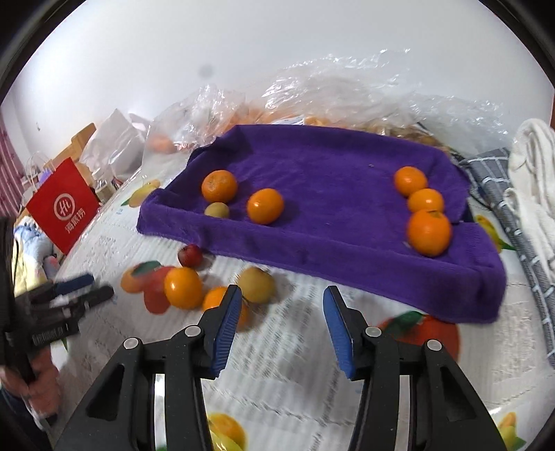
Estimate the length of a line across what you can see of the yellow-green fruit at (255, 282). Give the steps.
Actual span ≈ 3.0 cm
Opposite edges: (248, 267), (266, 303)
Apparent span = √((266 - 248)² + (303 - 267)²) = 40 px
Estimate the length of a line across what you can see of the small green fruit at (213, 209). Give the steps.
Actual span ≈ 2.4 cm
Opposite edges: (205, 208), (229, 211)
Apparent span = √((229 - 205)² + (211 - 208)²) = 24 px
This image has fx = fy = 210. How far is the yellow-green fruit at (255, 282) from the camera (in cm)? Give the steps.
Distance = focal length × actual span / apparent span = 210 × 3.0 / 40 = 15.8 cm
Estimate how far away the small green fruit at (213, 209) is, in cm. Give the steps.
Distance = focal length × actual span / apparent span = 210 × 2.4 / 24 = 21.0 cm
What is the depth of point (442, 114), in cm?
19.5
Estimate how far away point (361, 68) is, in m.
0.24
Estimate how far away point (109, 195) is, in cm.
38.2
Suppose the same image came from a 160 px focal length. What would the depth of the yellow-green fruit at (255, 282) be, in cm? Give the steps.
Distance = focal length × actual span / apparent span = 160 × 3.0 / 40 = 12.0 cm
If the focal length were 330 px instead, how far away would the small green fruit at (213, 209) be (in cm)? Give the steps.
Distance = focal length × actual span / apparent span = 330 × 2.4 / 24 = 33.0 cm
